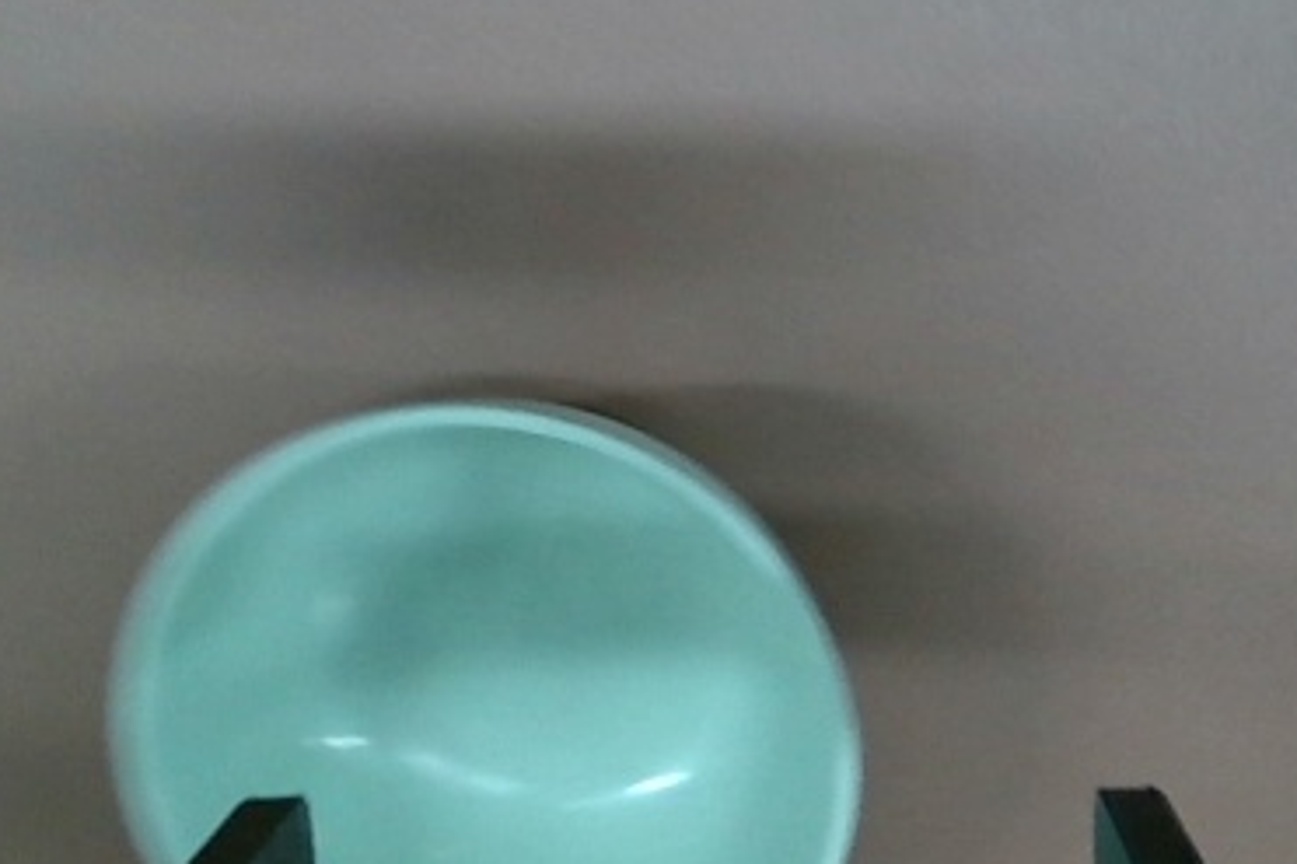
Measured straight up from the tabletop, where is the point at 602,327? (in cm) Approx. 0.0cm
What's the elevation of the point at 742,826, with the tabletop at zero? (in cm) Approx. 1.8cm
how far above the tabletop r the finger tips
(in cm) Approx. 12.5cm
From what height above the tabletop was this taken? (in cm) Approx. 27.0cm
